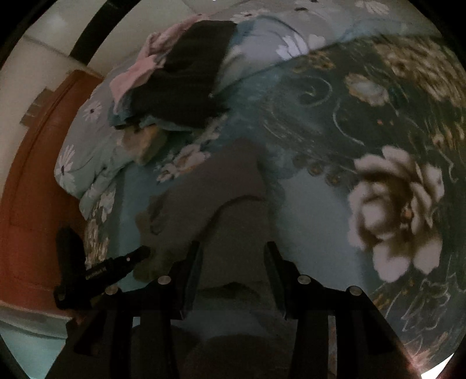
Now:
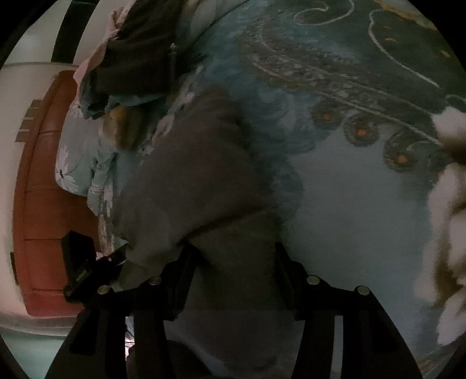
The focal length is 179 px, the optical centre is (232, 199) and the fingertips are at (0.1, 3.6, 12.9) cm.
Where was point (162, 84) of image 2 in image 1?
[198, 121]
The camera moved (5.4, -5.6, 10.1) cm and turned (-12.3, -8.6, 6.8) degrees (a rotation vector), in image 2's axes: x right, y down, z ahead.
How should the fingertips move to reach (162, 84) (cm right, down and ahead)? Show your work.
In image 1: (198, 121)
Lens distortion: too large to triangulate
Depth by eye ≈ 19.9 cm
Right of the camera ≈ -9.7 cm
Down from the camera ≈ -16.2 cm
Offset = (right, down, depth) − fingertips = (-9.7, -16.2, 19.9) − (0.1, 3.6, 12.9) = (-9.8, -19.8, 7.0) cm
Is that point where the fingertips would close? no
